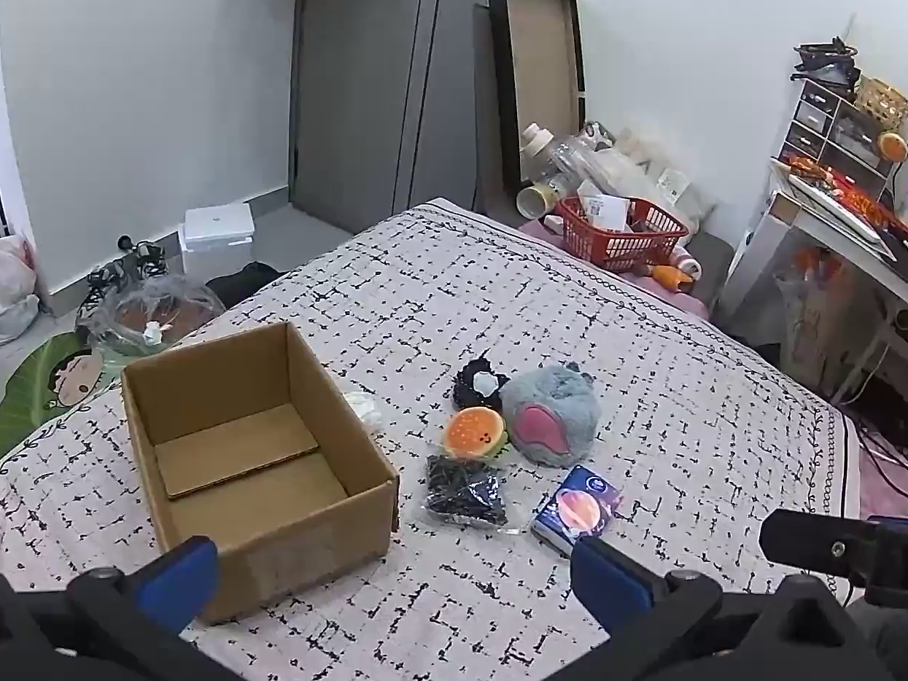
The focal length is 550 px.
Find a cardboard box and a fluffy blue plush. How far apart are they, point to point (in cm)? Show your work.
Cardboard box: pixel (254, 456), depth ≈ 45.8 cm
Fluffy blue plush: pixel (549, 403), depth ≈ 44.8 cm
Gap in the image plane ≈ 25.6 cm
Depth gap = 45.8 - 44.8 = 1.0 cm
Distance = √(gap in the image plane² + depth gap²) = √(25.6² + 1.0²) = 25.6 cm
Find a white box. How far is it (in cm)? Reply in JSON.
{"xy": [213, 235], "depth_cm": 131.7}
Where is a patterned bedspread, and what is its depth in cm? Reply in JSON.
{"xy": [707, 440], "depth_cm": 50.8}
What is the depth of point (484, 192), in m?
0.885
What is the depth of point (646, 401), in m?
0.545
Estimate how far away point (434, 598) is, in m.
0.375
